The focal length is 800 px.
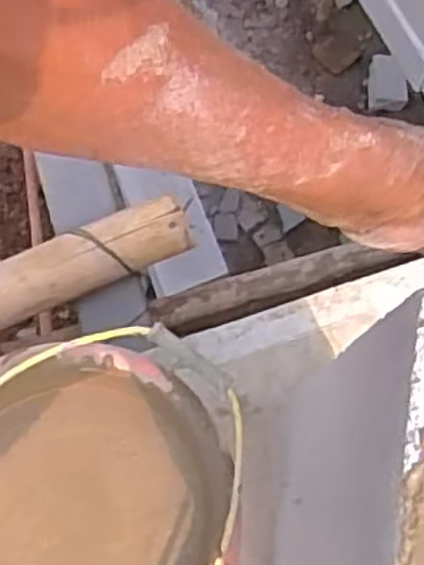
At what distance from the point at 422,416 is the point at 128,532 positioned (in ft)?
1.52

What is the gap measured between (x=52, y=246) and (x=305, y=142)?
2.430ft

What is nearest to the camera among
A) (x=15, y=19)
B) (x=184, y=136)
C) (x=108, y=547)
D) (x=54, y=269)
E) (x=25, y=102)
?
(x=15, y=19)

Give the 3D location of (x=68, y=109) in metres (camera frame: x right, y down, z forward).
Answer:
(-0.042, -0.051, 0.232)

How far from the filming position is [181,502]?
0.70 m

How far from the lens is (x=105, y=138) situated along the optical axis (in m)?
0.25

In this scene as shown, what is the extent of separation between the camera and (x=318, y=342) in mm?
859

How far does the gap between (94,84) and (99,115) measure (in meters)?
0.01

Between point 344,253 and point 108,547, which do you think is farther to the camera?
point 344,253

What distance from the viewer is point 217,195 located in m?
2.51

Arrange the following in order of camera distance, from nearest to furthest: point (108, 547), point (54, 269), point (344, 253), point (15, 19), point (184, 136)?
1. point (15, 19)
2. point (184, 136)
3. point (108, 547)
4. point (54, 269)
5. point (344, 253)

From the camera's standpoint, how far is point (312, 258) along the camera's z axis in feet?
3.52

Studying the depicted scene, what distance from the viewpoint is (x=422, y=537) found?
278 mm

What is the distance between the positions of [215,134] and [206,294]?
80.3 centimetres

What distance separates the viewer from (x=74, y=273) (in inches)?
38.07

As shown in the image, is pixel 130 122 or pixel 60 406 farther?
pixel 60 406

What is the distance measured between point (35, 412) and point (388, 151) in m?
0.51

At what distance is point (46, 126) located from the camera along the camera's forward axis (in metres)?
0.24

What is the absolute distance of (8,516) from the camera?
0.70m

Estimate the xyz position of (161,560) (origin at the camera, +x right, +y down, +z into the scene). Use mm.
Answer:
(-40, 225, 691)

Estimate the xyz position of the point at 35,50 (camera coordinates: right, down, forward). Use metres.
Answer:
(-0.048, -0.062, 0.213)

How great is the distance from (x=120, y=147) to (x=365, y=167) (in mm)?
88

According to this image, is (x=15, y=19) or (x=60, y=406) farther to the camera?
(x=60, y=406)
